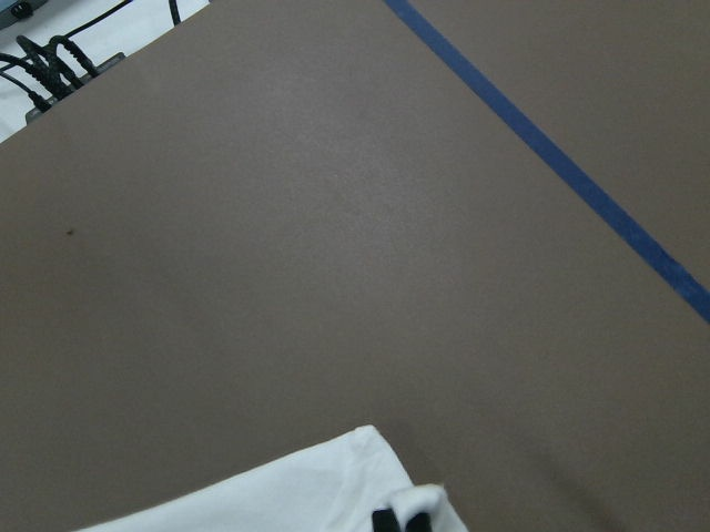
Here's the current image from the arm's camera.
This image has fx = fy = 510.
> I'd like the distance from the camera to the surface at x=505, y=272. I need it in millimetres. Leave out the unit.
230
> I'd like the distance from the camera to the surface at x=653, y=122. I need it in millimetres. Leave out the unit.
245
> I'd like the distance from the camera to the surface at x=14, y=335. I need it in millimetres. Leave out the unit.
253
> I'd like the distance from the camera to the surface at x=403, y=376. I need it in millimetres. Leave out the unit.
220
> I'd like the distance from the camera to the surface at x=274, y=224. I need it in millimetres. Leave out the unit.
254
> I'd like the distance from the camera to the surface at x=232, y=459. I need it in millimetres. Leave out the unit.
219
